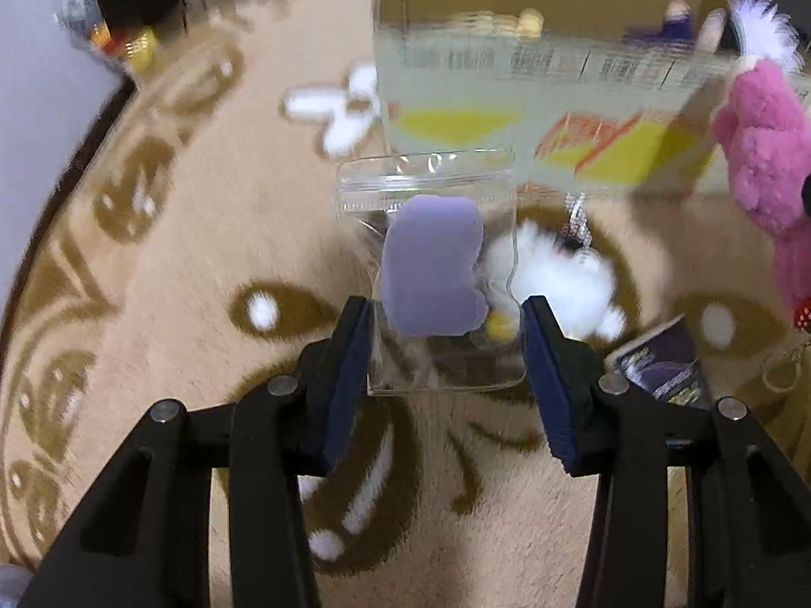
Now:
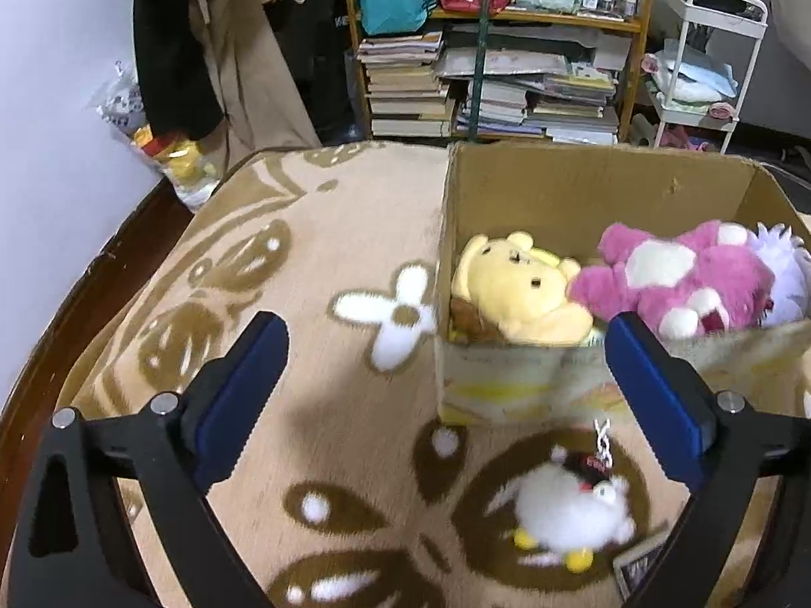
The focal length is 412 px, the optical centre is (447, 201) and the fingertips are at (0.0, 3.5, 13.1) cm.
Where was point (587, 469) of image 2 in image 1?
[561, 236]
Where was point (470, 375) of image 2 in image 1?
[416, 93]
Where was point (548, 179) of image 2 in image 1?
out of view
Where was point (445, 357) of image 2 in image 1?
[384, 60]
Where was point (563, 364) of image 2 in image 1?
[515, 66]
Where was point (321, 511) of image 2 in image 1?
[269, 314]
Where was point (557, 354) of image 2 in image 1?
[507, 45]
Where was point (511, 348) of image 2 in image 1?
[454, 33]
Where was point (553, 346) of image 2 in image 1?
[501, 35]
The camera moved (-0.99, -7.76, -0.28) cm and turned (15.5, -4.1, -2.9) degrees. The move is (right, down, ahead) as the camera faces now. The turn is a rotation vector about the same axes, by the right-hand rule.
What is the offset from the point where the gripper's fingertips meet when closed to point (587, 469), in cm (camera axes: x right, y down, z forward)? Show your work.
Match in image 1: (561, 236)
Lens distortion: too large to triangulate
Depth ≈ 18.0 cm
Right of the camera ≈ 7.6 cm
Down from the camera ≈ 14.7 cm
Offset = (right, down, depth) - fingertips = (7.6, 14.7, 18.0) - (0.0, 3.5, 13.1) = (7.6, 11.2, 4.9) cm
Between the fingers? no
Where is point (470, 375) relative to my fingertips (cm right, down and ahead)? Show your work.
Match in image 1: (416, 93)
Lens distortion: too large to triangulate
Depth ≈ 17.2 cm
Right of the camera ≈ 1.0 cm
Down from the camera ≈ 7.8 cm
Offset = (right, down, depth) - fingertips = (1.0, 7.8, 17.2) - (0.0, 3.5, 13.1) = (1.0, 4.3, 4.1) cm
Between the fingers? no
